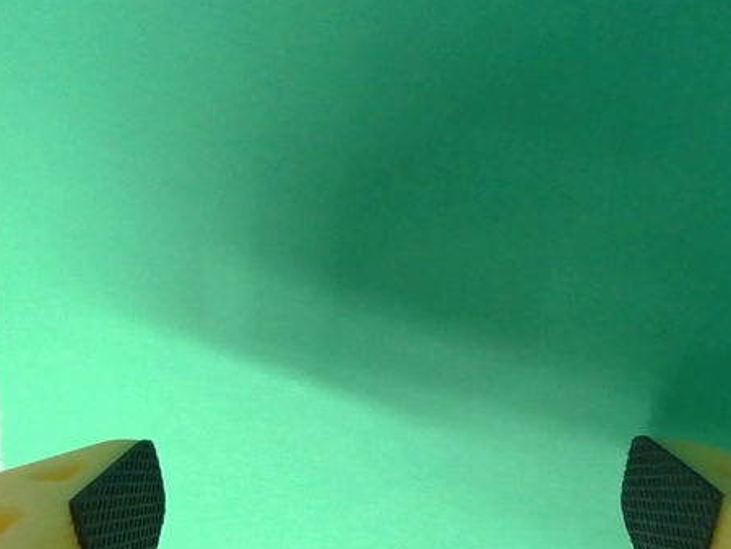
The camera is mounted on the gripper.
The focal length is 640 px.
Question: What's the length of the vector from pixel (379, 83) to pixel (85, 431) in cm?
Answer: 9.7 centimeters

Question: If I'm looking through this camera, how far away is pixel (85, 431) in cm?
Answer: 13.9 centimeters

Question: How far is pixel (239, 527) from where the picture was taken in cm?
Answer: 13.4 centimeters

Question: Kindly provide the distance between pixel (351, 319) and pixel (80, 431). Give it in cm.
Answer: 7.0 centimeters

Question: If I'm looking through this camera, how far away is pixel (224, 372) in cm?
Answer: 12.3 centimeters

